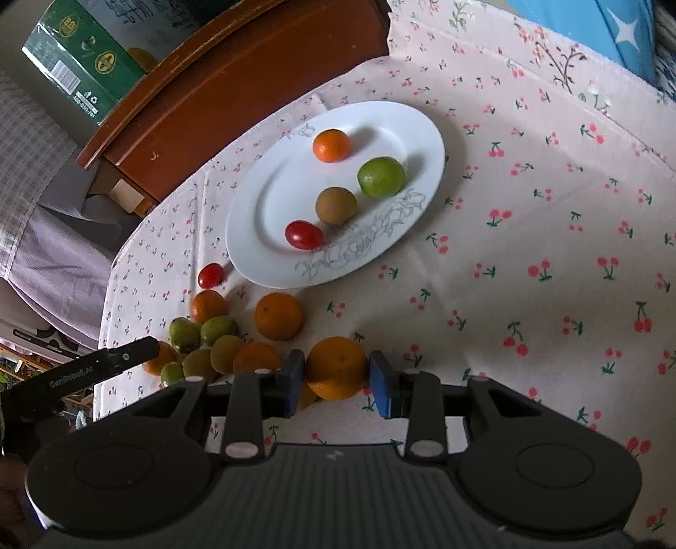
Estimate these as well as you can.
Point to a cherry-print cloth, then give the depth in cm. Answer "NOT_FOUND" if you can't see it.
(x=528, y=237), 15.7 cm
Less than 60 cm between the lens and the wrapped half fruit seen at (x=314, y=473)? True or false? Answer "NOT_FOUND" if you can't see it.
NOT_FOUND
Tell me which of the spot at pixel (x=598, y=219) and the spot at pixel (x=352, y=128) sits nearer to the lens.
The spot at pixel (x=598, y=219)
Find a red tomato and give the pixel. Answer "NOT_FOUND" if you can't see it.
(x=303, y=235)
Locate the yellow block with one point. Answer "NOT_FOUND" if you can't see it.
NOT_FOUND
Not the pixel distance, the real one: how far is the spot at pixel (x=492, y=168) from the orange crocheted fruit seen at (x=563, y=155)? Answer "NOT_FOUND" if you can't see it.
NOT_FOUND
Find a white plate. Give the pixel, then the depth in cm. Answer "NOT_FOUND" if you can't see it.
(x=271, y=199), 28.6 cm
